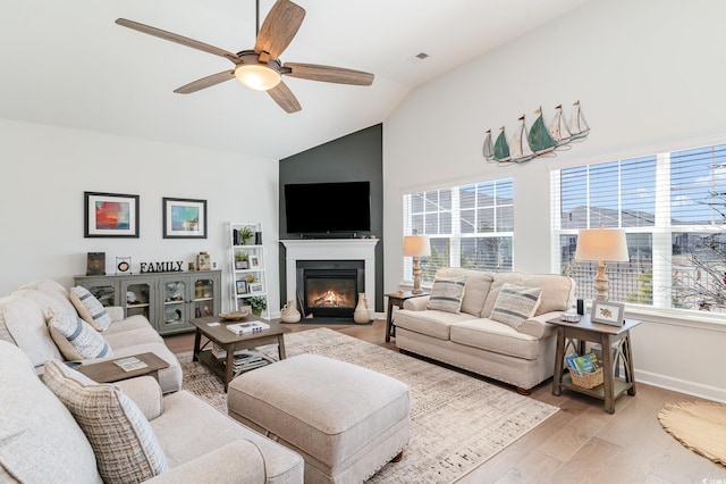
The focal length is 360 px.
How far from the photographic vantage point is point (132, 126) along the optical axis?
465cm

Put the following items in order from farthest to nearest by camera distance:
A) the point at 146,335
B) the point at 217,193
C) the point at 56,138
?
the point at 217,193 → the point at 56,138 → the point at 146,335

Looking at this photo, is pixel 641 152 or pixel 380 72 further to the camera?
pixel 380 72

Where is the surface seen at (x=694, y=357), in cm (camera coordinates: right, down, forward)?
(273, 95, 299)

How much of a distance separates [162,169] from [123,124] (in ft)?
2.51

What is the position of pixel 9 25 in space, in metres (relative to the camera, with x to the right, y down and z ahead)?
(-2.93, -1.79, 3.02)

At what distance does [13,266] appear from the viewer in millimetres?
4172

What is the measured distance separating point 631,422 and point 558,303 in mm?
1119

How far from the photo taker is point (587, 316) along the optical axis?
3.24 m

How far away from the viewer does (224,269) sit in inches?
225

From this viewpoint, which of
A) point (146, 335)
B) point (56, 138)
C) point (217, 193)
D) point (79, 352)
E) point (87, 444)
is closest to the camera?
point (87, 444)

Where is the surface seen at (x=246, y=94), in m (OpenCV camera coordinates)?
(-1.43, -1.81, 4.49)

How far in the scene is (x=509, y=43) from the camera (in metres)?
4.25

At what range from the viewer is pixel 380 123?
5.96 meters

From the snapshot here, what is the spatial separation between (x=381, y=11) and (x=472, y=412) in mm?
3556

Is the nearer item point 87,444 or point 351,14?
point 87,444

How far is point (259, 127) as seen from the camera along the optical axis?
5.21m

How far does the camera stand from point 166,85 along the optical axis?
4.04 m

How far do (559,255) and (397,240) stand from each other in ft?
7.85

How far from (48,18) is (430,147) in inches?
167

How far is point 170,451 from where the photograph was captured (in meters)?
1.42

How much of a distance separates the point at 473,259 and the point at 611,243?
1.99m
